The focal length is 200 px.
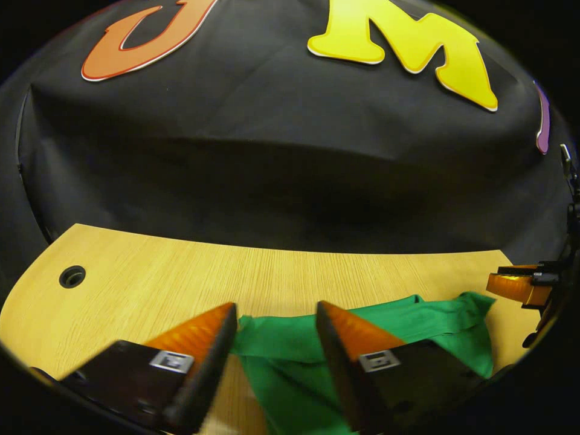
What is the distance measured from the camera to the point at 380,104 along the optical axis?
0.515ft

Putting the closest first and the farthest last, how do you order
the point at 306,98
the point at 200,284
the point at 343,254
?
1. the point at 306,98
2. the point at 200,284
3. the point at 343,254

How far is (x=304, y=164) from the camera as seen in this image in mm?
201

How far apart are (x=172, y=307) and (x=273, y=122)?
260 mm

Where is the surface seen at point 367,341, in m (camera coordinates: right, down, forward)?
(0.041, 0.075, 0.077)

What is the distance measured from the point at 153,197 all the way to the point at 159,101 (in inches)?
5.82

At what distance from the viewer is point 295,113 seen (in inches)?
6.59

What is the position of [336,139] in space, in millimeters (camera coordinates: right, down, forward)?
(48, -93, 184)

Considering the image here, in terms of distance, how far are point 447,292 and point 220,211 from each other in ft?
1.243

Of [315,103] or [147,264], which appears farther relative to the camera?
[147,264]

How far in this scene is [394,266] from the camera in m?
0.272

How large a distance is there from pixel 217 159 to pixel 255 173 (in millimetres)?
46

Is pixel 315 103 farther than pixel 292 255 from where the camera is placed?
No

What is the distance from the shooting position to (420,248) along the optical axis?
289 mm

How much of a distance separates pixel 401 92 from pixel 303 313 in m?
0.310

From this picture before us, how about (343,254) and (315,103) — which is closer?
(315,103)

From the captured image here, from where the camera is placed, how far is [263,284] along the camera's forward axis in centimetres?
23.5

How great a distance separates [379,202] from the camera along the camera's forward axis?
0.756ft

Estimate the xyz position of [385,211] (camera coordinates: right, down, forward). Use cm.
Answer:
(12.9, -0.9, 24.0)

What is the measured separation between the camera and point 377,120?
0.169 m

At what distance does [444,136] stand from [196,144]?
1.002ft

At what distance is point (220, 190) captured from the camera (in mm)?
218

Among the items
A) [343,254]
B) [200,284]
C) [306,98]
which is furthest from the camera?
[343,254]
